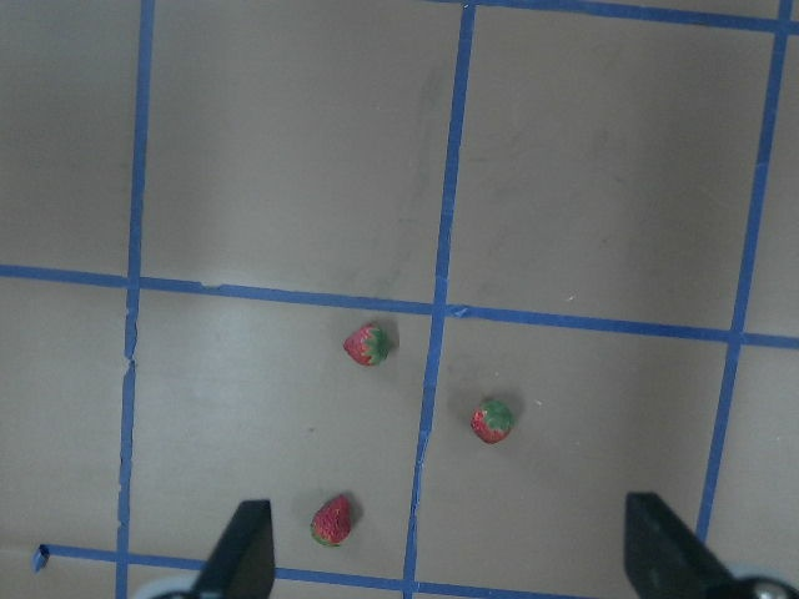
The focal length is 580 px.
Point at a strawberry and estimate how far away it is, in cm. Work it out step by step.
Location: (492, 418)
Edge pixels: (478, 406), (506, 435)
Size in the image = sqrt((506 - 478)^2 + (435 - 406)^2) = 40 px
Real size ≈ 3.0 cm
Distance from the camera = focal length * real size / size in the image = 580 * 3.0 / 40 = 43.5 cm
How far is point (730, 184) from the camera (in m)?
0.44
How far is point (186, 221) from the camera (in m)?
0.45
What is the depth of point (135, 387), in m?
0.47
